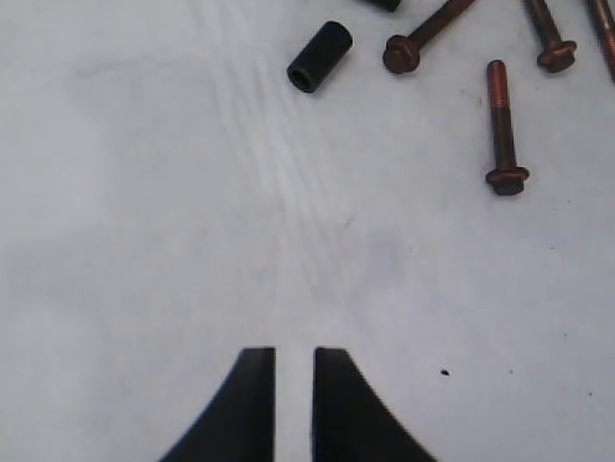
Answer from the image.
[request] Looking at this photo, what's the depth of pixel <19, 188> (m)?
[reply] Pixel <19, 188> sits about 0.271 m away.
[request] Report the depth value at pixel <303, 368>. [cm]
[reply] Estimated at 27.5 cm.
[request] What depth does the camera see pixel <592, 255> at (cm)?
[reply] Roughly 31.7 cm.
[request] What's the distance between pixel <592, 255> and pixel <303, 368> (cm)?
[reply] Just about 16.0 cm.
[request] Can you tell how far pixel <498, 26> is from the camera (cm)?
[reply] Roughly 34.3 cm from the viewpoint.
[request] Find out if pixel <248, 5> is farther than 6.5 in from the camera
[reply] Yes
